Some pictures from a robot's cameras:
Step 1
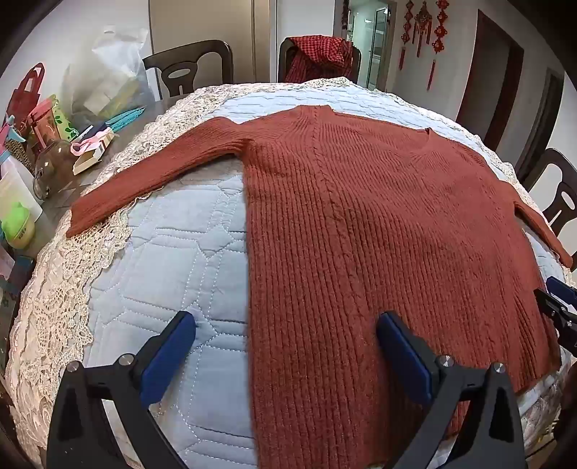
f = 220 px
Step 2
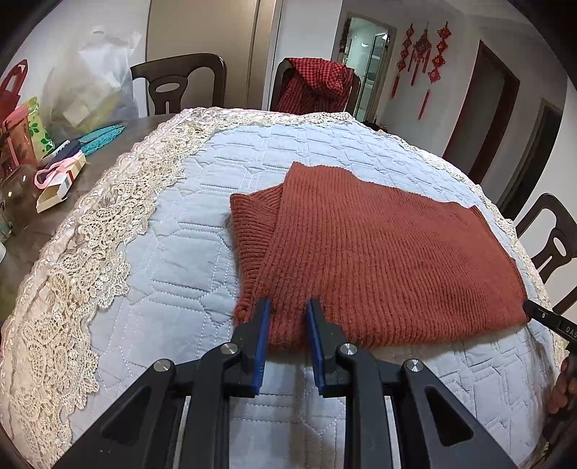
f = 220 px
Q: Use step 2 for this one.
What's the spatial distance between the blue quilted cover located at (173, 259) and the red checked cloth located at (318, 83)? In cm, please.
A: That's roughly 94 cm.
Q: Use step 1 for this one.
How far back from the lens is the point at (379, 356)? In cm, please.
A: Close to 9 cm.
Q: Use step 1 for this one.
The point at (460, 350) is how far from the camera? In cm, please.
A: 9 cm or so.
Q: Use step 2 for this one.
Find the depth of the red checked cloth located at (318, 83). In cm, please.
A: 74 cm or so.
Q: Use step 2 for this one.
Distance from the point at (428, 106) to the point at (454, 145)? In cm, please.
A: Looks like 62 cm.
